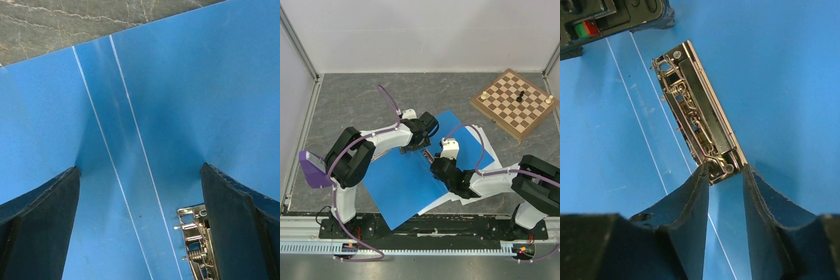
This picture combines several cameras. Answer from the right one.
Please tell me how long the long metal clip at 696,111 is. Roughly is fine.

10 centimeters

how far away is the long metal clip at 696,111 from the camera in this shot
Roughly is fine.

17 centimeters

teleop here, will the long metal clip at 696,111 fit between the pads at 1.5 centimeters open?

no

